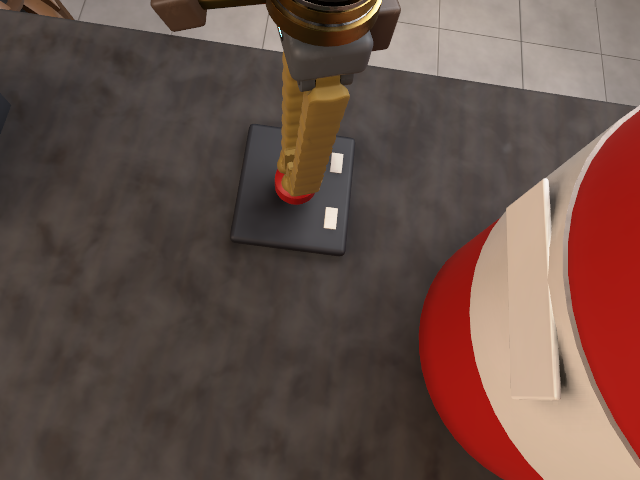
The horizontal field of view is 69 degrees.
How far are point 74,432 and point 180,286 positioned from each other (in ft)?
0.56

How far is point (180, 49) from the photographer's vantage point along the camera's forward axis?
59.5cm

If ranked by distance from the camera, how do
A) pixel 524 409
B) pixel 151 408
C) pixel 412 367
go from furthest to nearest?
pixel 412 367 > pixel 151 408 > pixel 524 409

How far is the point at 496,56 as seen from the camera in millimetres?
1630

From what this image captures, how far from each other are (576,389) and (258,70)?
1.662 feet

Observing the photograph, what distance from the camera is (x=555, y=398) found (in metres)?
0.24

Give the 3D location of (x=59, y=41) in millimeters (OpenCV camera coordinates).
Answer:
(-326, -249, 581)

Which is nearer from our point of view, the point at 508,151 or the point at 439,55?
the point at 508,151

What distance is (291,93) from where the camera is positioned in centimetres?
39.2

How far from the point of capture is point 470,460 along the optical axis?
47.4cm

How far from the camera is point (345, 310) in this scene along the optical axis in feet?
1.67

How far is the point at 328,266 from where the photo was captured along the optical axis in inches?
20.62

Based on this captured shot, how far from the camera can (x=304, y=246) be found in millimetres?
512

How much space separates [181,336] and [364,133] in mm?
323

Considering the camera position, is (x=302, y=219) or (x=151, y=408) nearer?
(x=151, y=408)

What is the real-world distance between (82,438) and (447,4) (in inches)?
69.28

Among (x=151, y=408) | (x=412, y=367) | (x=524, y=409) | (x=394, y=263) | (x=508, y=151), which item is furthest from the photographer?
(x=508, y=151)

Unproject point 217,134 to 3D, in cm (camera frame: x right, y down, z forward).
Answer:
(-12.4, -12.8, 56.2)

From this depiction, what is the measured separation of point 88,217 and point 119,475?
0.27m

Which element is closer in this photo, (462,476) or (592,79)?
(462,476)

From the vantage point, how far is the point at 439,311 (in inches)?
17.88

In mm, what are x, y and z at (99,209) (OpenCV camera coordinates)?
(-247, -34, 519)

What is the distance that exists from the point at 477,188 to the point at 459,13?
137.1 centimetres
